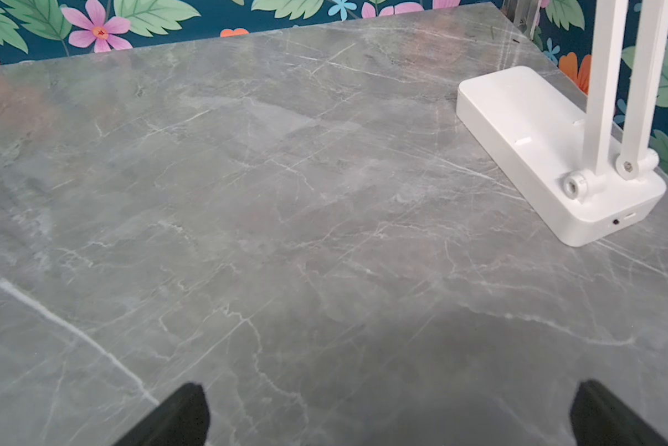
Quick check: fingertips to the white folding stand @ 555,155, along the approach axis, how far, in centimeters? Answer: 16.0
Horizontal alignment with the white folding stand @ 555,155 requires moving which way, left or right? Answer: right
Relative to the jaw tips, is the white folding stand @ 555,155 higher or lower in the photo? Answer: higher
